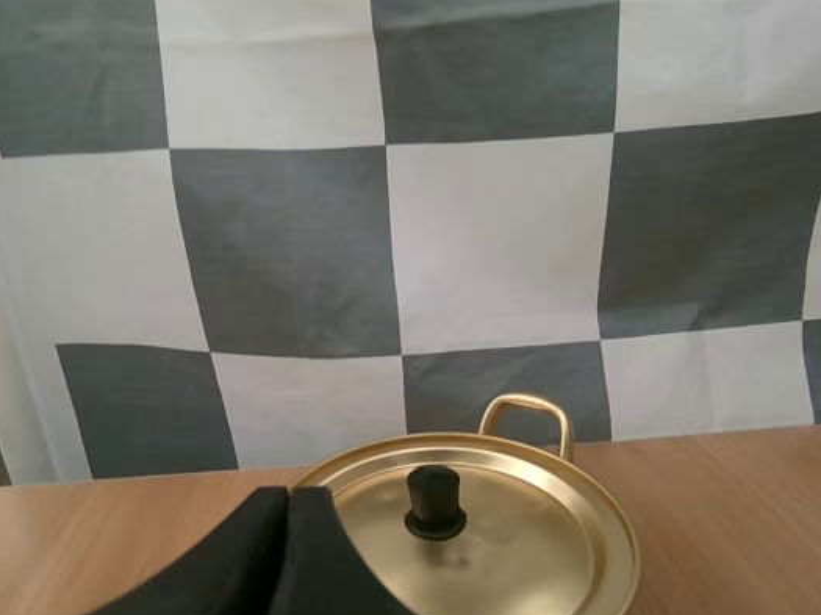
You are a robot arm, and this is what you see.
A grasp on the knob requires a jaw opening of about 0.021 meters.
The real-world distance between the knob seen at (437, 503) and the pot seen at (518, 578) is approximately 0.045 meters.
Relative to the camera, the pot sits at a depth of 0.247 meters.
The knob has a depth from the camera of 0.265 meters.
